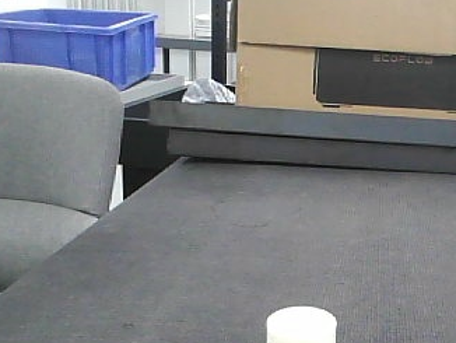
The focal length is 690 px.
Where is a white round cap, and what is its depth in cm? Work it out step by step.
Pixel: (304, 328)
Opposite edges: (265, 321), (337, 342)
Size in the image = √((337 - 265)² + (342 - 321)²) = 75 px
Physical size ≈ 3.5 cm
Depth = focal length × physical size / size in the image = 690 × 3.5 / 75 = 32.2 cm
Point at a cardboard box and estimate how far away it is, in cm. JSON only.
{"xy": [407, 32], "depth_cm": 90.5}
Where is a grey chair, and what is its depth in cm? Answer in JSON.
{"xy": [38, 165], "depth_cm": 114.4}
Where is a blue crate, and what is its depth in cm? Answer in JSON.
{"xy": [72, 39], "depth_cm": 140.4}
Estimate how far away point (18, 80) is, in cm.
112.2
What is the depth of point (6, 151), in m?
1.147
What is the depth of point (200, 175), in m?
0.886
